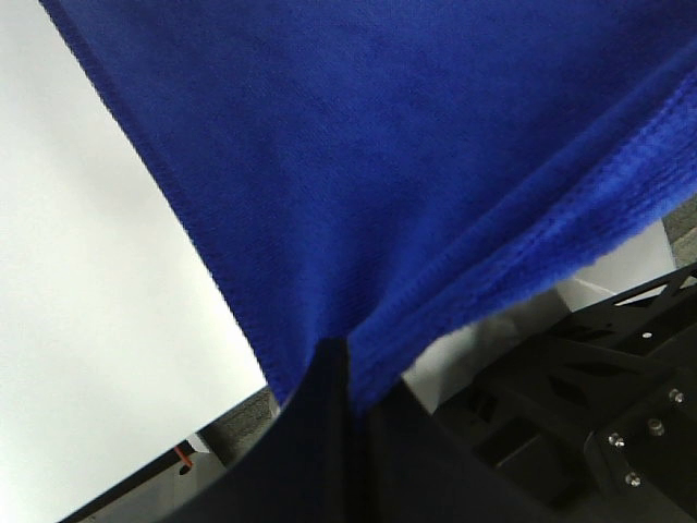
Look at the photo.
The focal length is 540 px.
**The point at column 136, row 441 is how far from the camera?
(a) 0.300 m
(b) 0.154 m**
a

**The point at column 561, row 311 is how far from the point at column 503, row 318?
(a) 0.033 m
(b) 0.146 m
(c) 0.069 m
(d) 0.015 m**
c

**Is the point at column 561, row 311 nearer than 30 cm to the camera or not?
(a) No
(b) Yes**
a

